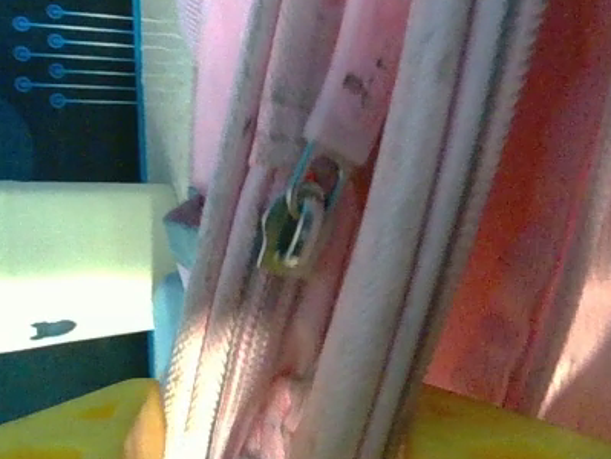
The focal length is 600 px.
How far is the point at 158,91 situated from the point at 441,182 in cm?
59.3

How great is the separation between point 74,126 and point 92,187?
20.0cm

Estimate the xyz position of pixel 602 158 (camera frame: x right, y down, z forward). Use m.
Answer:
(0.041, -0.010, 0.086)

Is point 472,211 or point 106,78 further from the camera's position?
point 106,78

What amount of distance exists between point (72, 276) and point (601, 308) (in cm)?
47.5

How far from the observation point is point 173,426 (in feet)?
0.317

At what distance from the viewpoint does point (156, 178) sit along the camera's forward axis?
0.644 m

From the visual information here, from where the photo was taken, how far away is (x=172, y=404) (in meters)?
0.095

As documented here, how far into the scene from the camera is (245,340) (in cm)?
9.2

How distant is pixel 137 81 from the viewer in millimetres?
728

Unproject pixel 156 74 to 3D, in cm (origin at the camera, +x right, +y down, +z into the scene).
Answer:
(-15.8, -16.6, 62.0)

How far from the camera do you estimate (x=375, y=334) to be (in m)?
0.072

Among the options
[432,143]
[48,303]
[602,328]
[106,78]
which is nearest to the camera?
[432,143]

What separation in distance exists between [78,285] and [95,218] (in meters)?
0.062

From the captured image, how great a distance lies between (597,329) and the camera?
0.095 meters

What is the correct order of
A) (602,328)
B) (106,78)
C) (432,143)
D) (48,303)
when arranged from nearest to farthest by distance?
(432,143) → (602,328) → (48,303) → (106,78)

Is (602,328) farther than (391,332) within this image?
Yes

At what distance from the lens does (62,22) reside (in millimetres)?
694

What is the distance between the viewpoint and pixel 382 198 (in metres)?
0.071

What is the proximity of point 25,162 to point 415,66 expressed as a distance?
706 mm

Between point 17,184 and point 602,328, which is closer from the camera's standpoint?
point 602,328

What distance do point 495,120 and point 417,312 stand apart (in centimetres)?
2.4

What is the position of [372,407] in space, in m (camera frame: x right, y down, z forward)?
(0.008, 0.022, 0.077)
